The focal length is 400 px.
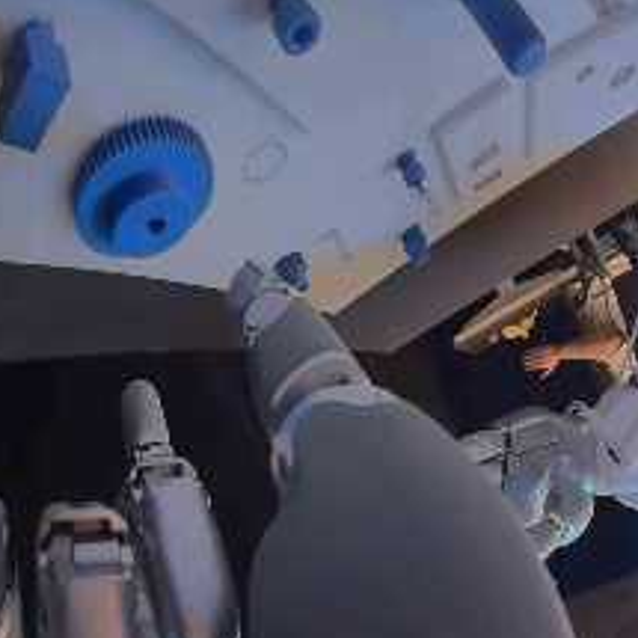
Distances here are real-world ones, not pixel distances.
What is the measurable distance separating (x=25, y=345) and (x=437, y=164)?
287 mm

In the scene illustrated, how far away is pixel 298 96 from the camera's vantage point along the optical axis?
0.539 feet

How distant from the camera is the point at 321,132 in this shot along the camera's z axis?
7.67 inches

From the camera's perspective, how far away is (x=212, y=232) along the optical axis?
0.23 m

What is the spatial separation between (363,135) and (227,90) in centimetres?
8.7

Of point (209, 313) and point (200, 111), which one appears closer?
point (200, 111)

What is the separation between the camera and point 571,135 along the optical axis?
0.30 m

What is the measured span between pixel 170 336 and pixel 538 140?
313mm

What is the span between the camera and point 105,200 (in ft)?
0.47

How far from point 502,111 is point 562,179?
0.22 metres

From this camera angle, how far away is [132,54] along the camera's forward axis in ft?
0.39

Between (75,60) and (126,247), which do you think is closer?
(75,60)

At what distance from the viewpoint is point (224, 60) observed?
0.14 metres

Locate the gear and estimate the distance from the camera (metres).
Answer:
(143, 191), 0.144 metres

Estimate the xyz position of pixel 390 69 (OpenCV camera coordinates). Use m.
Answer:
(0.034, -0.092, 0.178)

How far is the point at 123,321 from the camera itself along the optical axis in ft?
0.83

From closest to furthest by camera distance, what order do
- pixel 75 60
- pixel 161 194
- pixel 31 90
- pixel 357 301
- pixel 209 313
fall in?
pixel 31 90
pixel 75 60
pixel 161 194
pixel 209 313
pixel 357 301

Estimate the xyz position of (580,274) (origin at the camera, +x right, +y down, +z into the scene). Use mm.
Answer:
(1068, -206, 1511)
